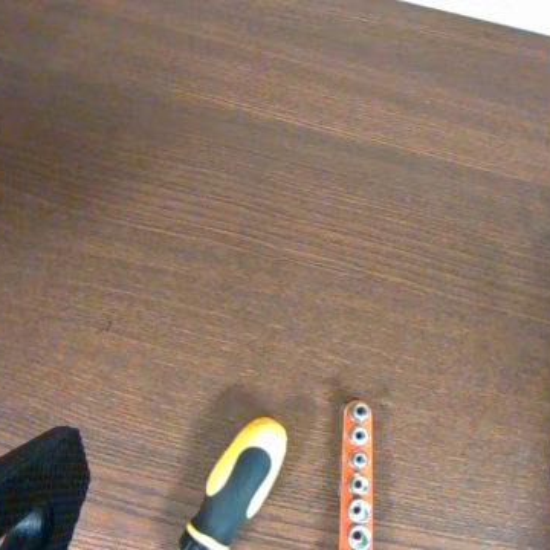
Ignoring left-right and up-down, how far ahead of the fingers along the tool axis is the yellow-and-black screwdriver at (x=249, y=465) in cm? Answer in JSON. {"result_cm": 11.0}
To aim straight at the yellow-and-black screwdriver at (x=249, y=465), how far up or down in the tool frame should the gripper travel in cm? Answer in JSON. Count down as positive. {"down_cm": 12.2}
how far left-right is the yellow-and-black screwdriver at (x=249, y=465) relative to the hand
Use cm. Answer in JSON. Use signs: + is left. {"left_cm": 3.7}
